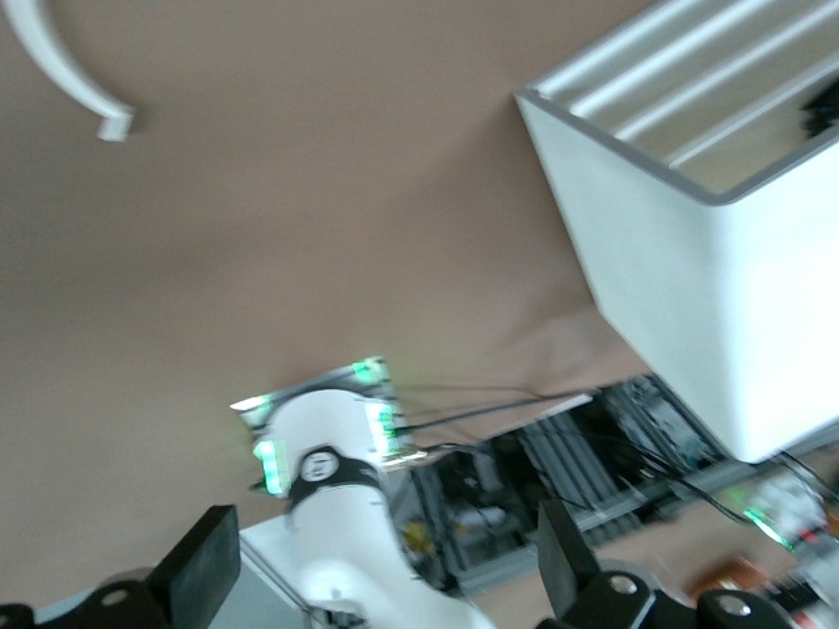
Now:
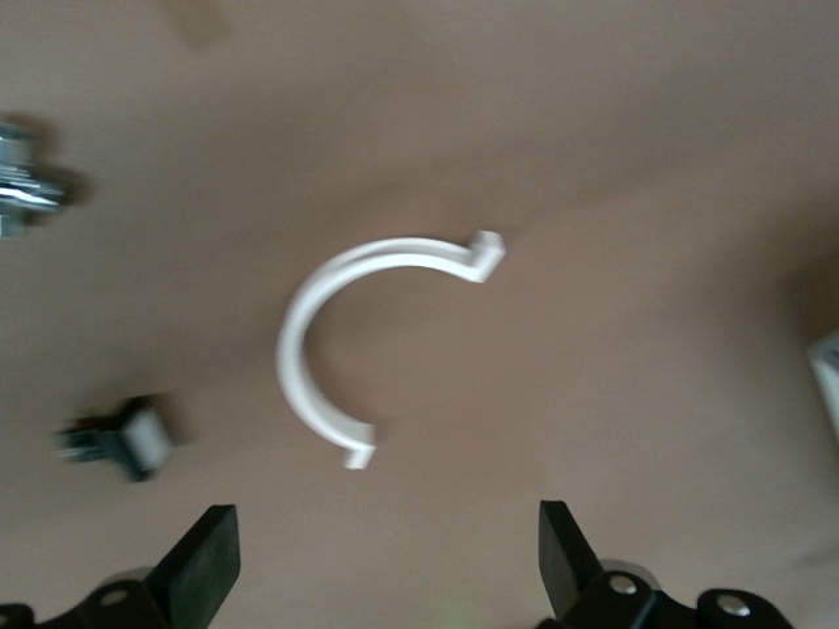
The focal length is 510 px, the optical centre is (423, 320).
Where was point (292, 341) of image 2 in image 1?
out of view
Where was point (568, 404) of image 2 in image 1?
[317, 112]
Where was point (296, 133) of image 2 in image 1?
out of view
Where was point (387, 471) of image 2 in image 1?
[152, 169]
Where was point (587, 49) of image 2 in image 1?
out of view
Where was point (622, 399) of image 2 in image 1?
[365, 113]
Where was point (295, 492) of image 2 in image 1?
[58, 185]
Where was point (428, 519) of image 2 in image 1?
[202, 234]
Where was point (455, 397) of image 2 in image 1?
[208, 87]
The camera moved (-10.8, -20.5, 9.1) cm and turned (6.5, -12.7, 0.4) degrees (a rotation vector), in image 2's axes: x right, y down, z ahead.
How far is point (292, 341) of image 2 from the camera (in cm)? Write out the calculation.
In image 1: out of view, so can't triangulate
Depth ~ 32.7 cm
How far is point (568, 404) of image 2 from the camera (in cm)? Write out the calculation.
In image 1: (317, 112)
Lens distortion: small
Without the rotation = (317, 112) rotated by (-6.5, 12.7, -0.4) degrees = (432, 181)
Disparity in y = 181 - 404 = -223 px
Pixels from centre = 181 - 320 = -139 px
Depth = (focal length * move down - pixels from centre * move ahead) / disparity = (510 * (-20.5) - (-139) * 9.1) / (-223) = (-10455 - (-1264.9)) / (-223) = -9190.1 / (-223) = 41.2 cm
